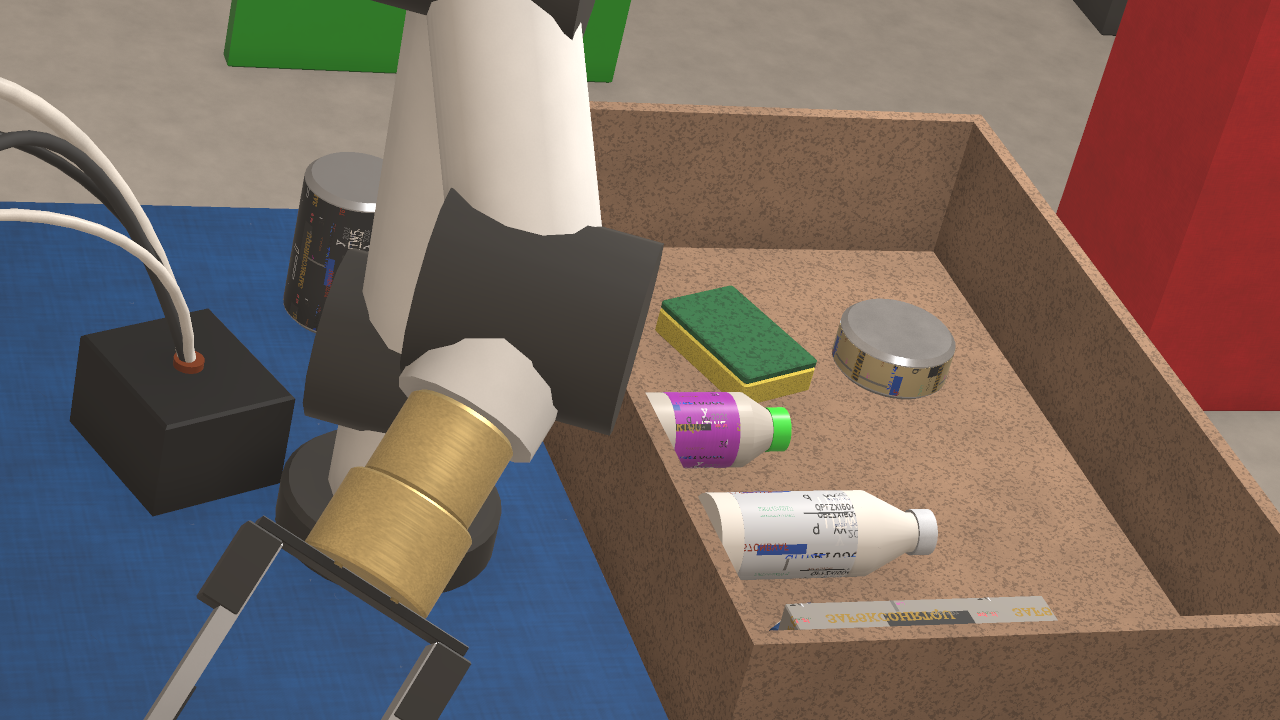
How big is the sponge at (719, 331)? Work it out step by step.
Real size: about 10.8 cm
Endpoints: (680, 297), (790, 394)
Apparent size = sqrt((790 - 680)^2 + (394 - 297)^2) = 147 px
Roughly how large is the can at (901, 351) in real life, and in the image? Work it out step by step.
Real size: about 8.4 cm
Endpoints: (837, 331), (949, 366)
Apparent size = sqrt((949 - 837)^2 + (366 - 331)^2) = 117 px
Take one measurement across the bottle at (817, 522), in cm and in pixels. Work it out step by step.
Real size: about 5.5 cm
Endpoints: (817, 491), (819, 577)
Apparent size = sqrt((819 - 817)^2 + (577 - 491)^2) = 86 px
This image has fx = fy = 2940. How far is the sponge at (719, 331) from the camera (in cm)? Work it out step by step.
Depth = focal length * real size / apparent size = 2940 * 10.8 / 147 = 216.0 cm
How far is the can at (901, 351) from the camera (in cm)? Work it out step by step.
Depth = focal length * real size / apparent size = 2940 * 8.4 / 117 = 211.1 cm
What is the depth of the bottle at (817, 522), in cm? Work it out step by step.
Depth = focal length * real size / apparent size = 2940 * 5.5 / 86 = 188.0 cm
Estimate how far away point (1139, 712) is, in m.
1.765
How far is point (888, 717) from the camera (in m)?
1.701
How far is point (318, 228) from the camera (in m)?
1.970
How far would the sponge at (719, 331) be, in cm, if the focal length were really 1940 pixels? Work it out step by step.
Depth = focal length * real size / apparent size = 1940 * 10.8 / 147 = 142.5 cm
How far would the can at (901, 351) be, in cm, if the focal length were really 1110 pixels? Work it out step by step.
Depth = focal length * real size / apparent size = 1110 * 8.4 / 117 = 79.7 cm
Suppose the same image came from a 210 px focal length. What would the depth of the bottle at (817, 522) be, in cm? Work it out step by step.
Depth = focal length * real size / apparent size = 210 * 5.5 / 86 = 13.4 cm
